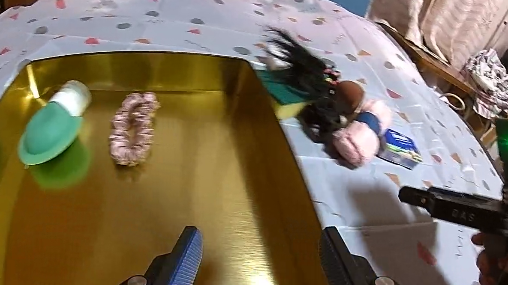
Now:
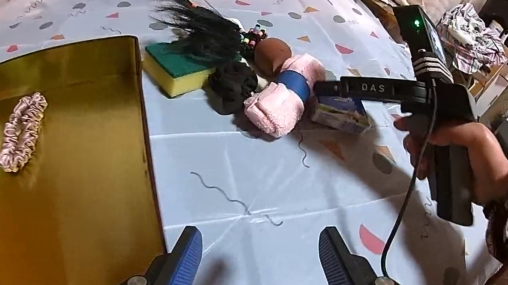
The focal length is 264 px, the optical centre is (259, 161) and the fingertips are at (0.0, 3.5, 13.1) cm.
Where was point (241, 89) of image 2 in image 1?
[334, 123]
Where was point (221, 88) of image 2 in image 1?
[321, 121]
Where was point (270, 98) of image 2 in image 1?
[358, 134]
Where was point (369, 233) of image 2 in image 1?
[424, 249]
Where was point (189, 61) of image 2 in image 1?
[289, 92]
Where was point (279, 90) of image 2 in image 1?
[363, 129]
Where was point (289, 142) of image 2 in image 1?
[364, 171]
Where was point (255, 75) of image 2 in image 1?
[340, 113]
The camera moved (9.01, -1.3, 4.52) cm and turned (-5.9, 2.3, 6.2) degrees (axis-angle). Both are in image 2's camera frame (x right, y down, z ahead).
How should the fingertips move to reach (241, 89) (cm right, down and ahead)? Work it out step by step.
Match in image 1: (334, 123)
Lens distortion: small
Without the rotation = (334, 123) rotated by (5.9, -2.3, -6.2) degrees = (318, 88)
Disparity in x = 318 - 241 = 77 px
Pixels from centre = 318 - 259 = 59 px
Depth = (focal length · move right - pixels from centre · move ahead) / disparity = (264 · 9.01 - 59 · 4.52) / 77 = (2378.64 - 266.68) / 77 = 2111.96 / 77 = 27.4 cm
Right of the camera ≈ -1.9 cm
Down from the camera ≈ -7.7 cm
From the fingertips = (right, down, depth) - fingertips = (-1.9, -7.7, 27.4) - (0.0, 3.5, 13.1) = (-1.9, -11.2, 14.3) cm
Would closing now pinch that exact spot? no
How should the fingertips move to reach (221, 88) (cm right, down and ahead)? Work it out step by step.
Match in image 1: (321, 121)
Lens distortion: small
Without the rotation = (321, 121) rotated by (5.9, -2.3, -6.2) degrees = (305, 87)
Disparity in x = 305 - 221 = 84 px
Pixels from centre = 305 - 259 = 46 px
Depth = (focal length · move right - pixels from centre · move ahead) / disparity = (264 · 9.01 - 46 · 4.52) / 84 = (2378.64 - 207.92) / 84 = 2170.72 / 84 = 25.8 cm
Right of the camera ≈ -3.9 cm
Down from the camera ≈ -7.3 cm
From the fingertips = (right, down, depth) - fingertips = (-3.9, -7.3, 25.8) - (0.0, 3.5, 13.1) = (-3.9, -10.8, 12.7) cm
Would closing now pinch that exact spot? no
